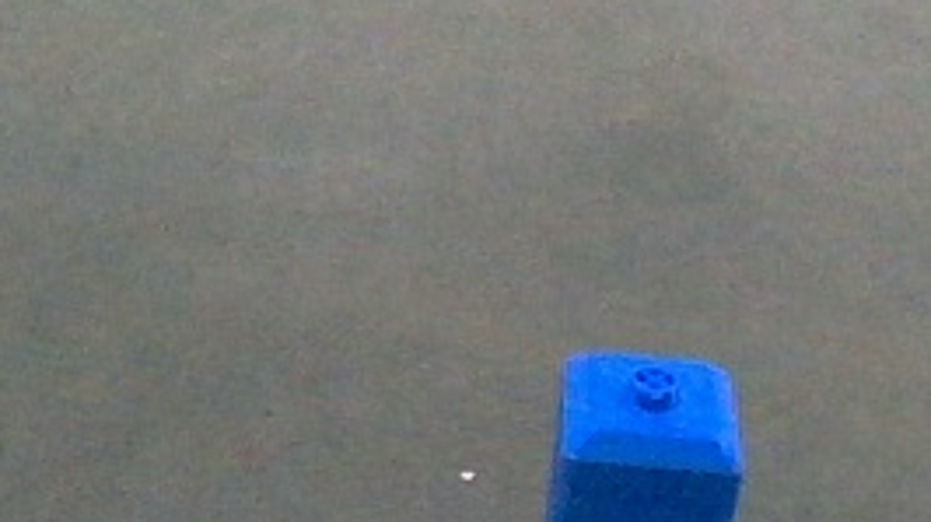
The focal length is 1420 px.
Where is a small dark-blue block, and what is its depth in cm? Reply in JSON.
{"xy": [649, 471], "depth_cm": 34.4}
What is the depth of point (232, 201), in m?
0.604
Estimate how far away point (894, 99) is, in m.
0.744
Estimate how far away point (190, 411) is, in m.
0.470
